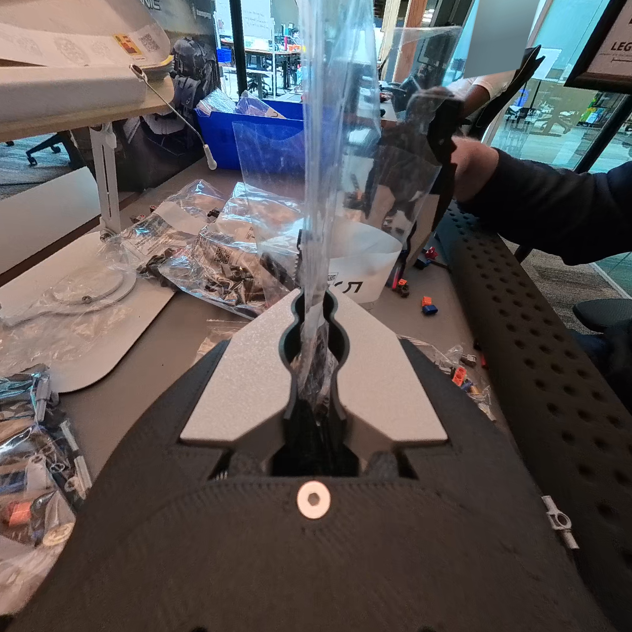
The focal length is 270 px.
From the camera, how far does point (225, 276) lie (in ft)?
0.892

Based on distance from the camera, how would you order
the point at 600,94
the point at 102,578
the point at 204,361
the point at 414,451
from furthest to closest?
the point at 600,94
the point at 204,361
the point at 414,451
the point at 102,578

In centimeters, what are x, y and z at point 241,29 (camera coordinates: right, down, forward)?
(-33.8, -129.8, 120.1)

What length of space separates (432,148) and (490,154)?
0.168 meters

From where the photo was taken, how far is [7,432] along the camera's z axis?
16.5 cm

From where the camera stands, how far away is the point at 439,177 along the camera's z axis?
29.1cm

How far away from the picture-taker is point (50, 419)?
7.17 inches

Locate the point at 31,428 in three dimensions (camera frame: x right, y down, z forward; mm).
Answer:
(-181, 71, 168)

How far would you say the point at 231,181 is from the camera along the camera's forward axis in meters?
0.536

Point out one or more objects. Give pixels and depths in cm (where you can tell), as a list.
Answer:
- clear plastic bag [328, 164]
- blue bin [221, 142]: 54.0 cm
- black perforated panel [533, 342]: 25.2 cm

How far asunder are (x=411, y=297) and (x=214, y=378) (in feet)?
0.936

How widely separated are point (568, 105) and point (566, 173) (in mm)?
5345

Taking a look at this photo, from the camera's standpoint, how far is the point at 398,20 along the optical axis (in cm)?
413.5

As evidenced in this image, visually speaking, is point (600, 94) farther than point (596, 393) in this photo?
Yes

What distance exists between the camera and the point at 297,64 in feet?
15.305

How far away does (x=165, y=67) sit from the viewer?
254mm

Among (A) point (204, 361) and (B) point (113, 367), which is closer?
(A) point (204, 361)

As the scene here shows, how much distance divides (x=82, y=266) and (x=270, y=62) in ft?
20.645
